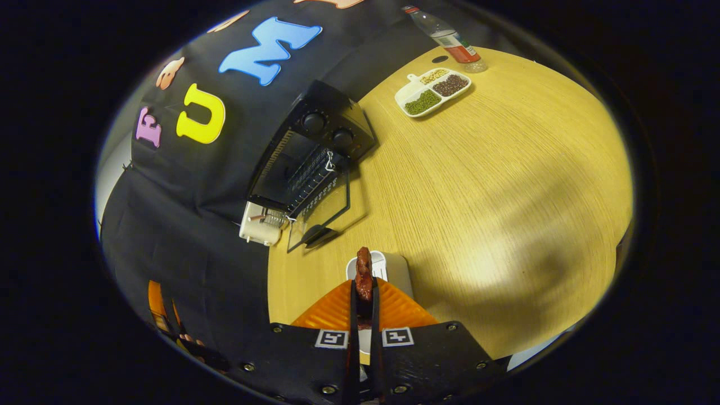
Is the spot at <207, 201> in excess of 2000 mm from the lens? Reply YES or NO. NO
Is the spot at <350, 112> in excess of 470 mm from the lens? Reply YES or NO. NO
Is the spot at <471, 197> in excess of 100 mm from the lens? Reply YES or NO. YES
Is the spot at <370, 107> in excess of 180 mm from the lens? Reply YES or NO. YES
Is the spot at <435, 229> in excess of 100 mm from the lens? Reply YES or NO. YES
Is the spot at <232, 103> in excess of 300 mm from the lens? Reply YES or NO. YES
